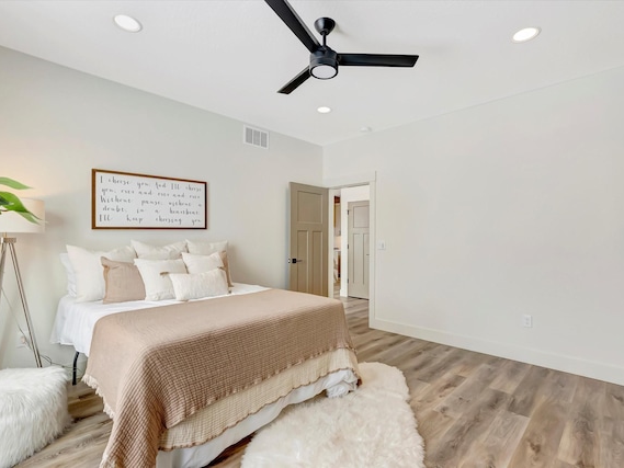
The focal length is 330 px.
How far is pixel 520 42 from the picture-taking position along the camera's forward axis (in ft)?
7.87

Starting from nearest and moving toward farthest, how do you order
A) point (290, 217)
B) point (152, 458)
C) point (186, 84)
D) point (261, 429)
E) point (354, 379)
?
point (152, 458), point (261, 429), point (354, 379), point (186, 84), point (290, 217)

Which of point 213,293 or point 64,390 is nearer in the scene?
point 64,390

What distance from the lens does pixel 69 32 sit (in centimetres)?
233

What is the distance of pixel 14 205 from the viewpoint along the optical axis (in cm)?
78

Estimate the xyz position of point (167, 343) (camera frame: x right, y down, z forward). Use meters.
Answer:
(-0.73, 0.55, 1.69)

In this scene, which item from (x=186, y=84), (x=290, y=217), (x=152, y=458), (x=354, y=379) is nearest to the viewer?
(x=152, y=458)

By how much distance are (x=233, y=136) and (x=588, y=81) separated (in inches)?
137

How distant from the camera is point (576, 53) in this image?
2.54 meters

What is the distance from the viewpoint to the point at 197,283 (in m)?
2.75

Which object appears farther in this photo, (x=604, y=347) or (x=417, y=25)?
(x=604, y=347)

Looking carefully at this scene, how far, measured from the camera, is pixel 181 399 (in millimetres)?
1649

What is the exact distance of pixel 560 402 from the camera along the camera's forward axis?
244 cm

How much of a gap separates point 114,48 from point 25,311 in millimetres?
2034

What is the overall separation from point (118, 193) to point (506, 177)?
369cm

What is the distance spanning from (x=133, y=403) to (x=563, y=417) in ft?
8.70

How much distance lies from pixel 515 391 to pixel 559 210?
1628 millimetres

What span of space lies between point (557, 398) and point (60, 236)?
13.4 ft

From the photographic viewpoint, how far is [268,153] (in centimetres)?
430

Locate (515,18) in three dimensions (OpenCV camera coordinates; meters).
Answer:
(1.31, -1.39, 2.14)

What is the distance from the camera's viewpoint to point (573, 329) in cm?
295

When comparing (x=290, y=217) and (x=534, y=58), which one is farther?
(x=290, y=217)

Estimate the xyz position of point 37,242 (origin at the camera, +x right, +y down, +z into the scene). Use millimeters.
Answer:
(-2143, 68, 2628)
